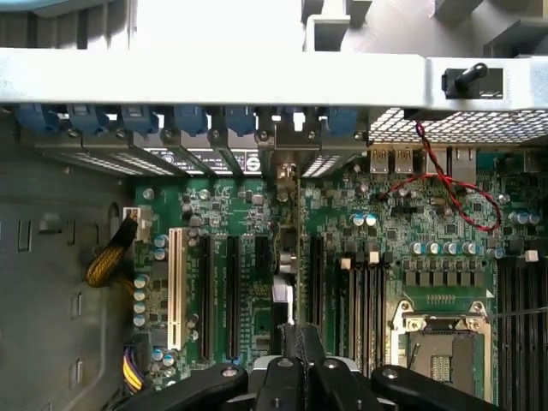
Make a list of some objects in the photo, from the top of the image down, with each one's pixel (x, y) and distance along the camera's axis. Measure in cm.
- black toggle switch: [457, 84]; 10.5 cm
- blue plastic clip: [40, 118]; 13.1 cm
- blue plastic clip: [86, 118]; 13.1 cm
- blue plastic clip: [190, 119]; 13.3 cm
- blue plastic clip: [141, 120]; 13.3 cm
- blue plastic clip: [241, 120]; 13.4 cm
- blue plastic clip: [341, 121]; 13.4 cm
- black memory slot: [262, 251]; 25.0 cm
- black memory slot: [233, 253]; 24.9 cm
- black memory slot: [205, 259]; 24.7 cm
- black memory slot: [316, 270]; 24.9 cm
- green motherboard: [402, 279]; 25.4 cm
- black memory slot: [339, 342]; 25.1 cm

